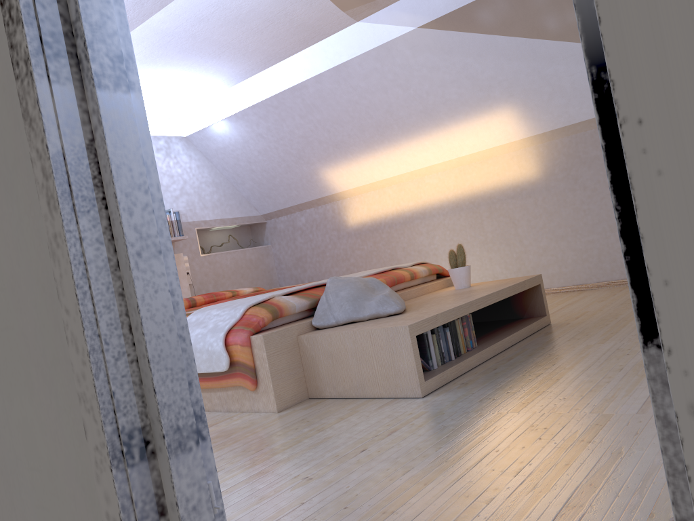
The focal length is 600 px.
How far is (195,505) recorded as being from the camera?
1.10 metres

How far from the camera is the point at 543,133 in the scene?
15.9ft

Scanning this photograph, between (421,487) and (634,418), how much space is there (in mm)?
688

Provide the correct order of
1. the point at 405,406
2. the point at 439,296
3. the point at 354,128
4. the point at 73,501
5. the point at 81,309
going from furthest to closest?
the point at 354,128 > the point at 439,296 > the point at 405,406 > the point at 73,501 > the point at 81,309

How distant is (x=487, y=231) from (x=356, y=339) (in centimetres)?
299

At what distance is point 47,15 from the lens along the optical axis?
1.06 metres

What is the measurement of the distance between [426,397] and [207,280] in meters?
4.18

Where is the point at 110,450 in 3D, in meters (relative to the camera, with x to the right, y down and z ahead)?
(-0.41, 0.33, 1.03)

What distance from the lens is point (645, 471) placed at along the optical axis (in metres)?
1.41

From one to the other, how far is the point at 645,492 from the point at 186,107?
548 cm

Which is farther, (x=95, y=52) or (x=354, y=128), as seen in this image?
(x=354, y=128)

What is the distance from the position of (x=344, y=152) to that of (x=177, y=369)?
4.79m

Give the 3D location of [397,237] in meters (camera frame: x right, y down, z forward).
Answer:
(0.50, -0.22, 5.92)

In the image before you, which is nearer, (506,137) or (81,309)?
(81,309)

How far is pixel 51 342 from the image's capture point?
1489 millimetres

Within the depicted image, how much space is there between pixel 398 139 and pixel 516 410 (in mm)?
3698

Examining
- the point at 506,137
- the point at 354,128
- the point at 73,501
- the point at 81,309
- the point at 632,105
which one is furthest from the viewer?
the point at 354,128

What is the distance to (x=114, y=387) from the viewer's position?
1.05 m

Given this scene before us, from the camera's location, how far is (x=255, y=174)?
21.1 ft

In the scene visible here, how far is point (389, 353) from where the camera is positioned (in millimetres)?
2544

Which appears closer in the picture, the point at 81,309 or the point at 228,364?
the point at 81,309

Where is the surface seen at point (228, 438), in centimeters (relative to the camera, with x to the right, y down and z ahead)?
(-48, 72, 244)

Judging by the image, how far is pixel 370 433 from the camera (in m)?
2.13
